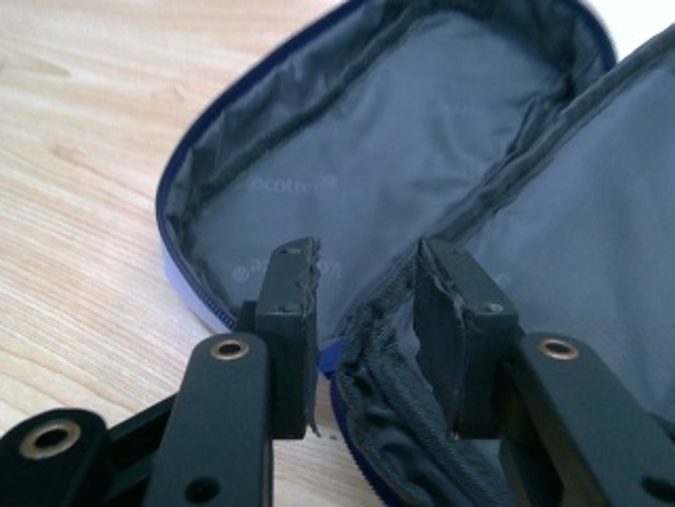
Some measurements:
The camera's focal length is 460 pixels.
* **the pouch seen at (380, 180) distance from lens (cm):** 21.4
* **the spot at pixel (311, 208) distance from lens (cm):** 21.0
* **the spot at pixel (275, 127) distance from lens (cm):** 22.6
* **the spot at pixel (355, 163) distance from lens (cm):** 22.0
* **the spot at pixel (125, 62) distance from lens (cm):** 28.0
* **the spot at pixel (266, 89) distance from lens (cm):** 21.9
